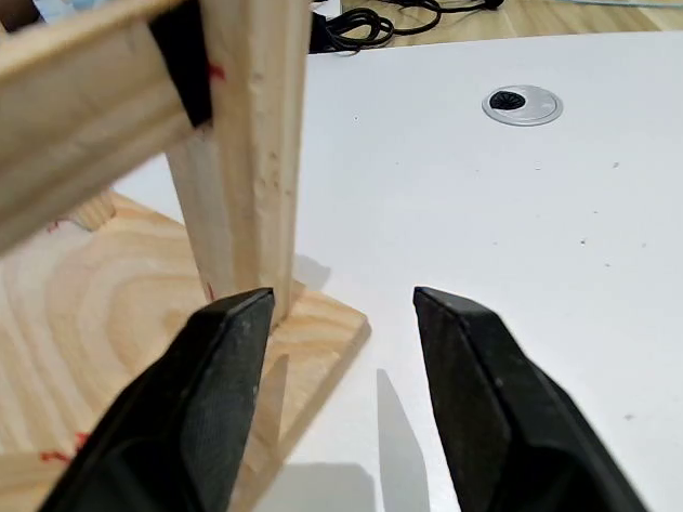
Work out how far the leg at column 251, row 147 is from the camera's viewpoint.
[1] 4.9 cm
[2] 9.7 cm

2

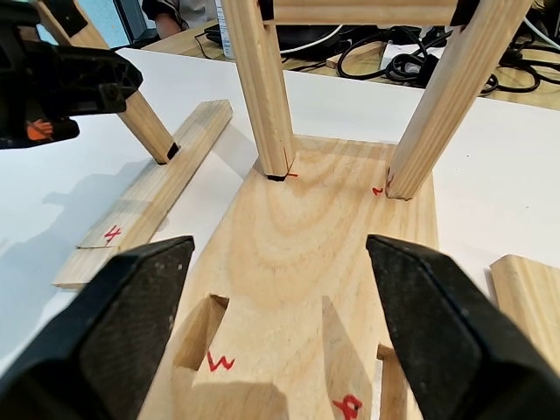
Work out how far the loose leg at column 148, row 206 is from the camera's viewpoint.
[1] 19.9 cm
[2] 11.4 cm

1

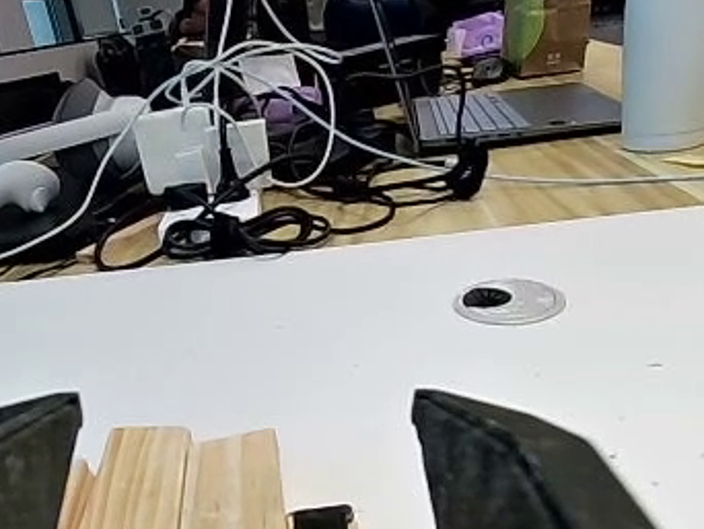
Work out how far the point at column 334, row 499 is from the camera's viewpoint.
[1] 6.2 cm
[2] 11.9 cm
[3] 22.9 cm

3

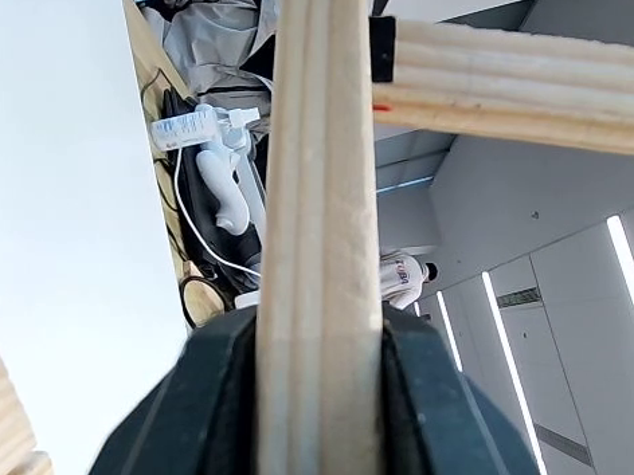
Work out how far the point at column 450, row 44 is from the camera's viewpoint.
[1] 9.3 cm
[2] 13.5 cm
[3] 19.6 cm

2

